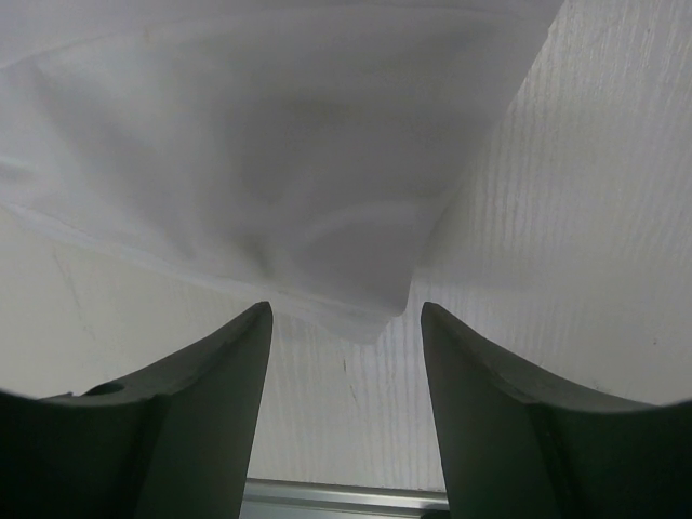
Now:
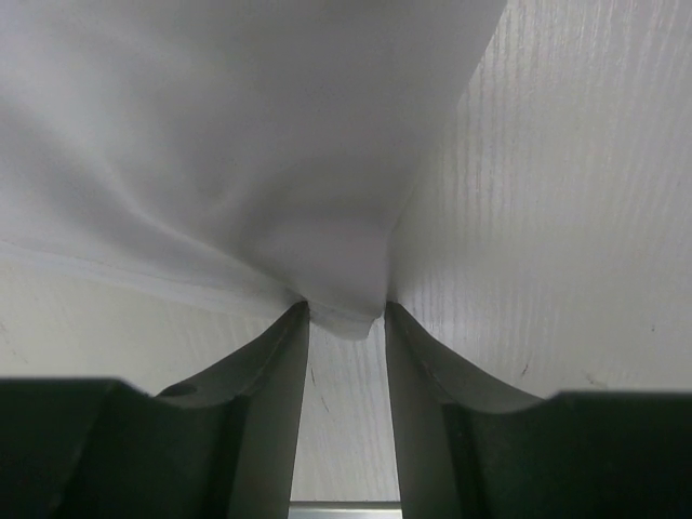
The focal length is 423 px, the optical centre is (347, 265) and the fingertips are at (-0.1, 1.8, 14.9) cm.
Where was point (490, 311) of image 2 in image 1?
[507, 317]
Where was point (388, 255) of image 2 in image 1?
[420, 262]
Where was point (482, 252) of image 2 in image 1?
[504, 264]
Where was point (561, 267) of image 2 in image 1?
[573, 281]
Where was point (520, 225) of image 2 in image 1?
[539, 242]
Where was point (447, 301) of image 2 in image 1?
[469, 306]
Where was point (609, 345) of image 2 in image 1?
[614, 354]
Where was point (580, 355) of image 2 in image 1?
[587, 361]
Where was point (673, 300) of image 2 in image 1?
[673, 317]
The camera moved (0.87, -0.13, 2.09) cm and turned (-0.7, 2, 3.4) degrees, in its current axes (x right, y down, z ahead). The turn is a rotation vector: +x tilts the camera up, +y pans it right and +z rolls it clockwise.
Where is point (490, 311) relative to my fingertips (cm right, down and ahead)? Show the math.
Match in image 1: (507, 317)
Lens distortion: small
Corrected for the turn = (507, 317) rotated by (0.7, -2, -3.4) degrees = (493, 302)
Shift in y = 302 − 311 = -9 px, too small to triangulate
Estimated depth ≈ 14.7 cm
Right of the camera = (x − centre x) × depth / focal length = (490 − 347) × 14.7 / 423 = 5.0 cm
Down from the camera = (y − centre y) × depth / focal length = (311 − 265) × 14.7 / 423 = 1.6 cm
Offset = (right, down, depth) − fingertips = (5.0, 1.6, 14.7) − (-0.1, 1.8, 14.9) = (5.1, -0.2, -0.2) cm
Is that point where the fingertips would close? no
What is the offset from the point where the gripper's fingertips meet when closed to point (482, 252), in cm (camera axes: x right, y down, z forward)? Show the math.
Match in image 1: (504, 264)
Lens distortion: small
Corrected for the turn = (504, 264) rotated by (0.7, -2, -3.4) degrees = (487, 250)
Shift in x = 487 − 482 = 5 px, too small to triangulate
Estimated depth ≈ 13.5 cm
Right of the camera = (x − centre x) × depth / focal length = (482 − 347) × 13.5 / 423 = 4.3 cm
Down from the camera = (y − centre y) × depth / focal length = (252 − 265) × 13.5 / 423 = -0.4 cm
Offset = (right, down, depth) − fingertips = (4.3, -0.4, 13.5) − (-0.1, 1.8, 14.9) = (4.4, -2.2, -1.4) cm
Is that point where the fingertips would close? no
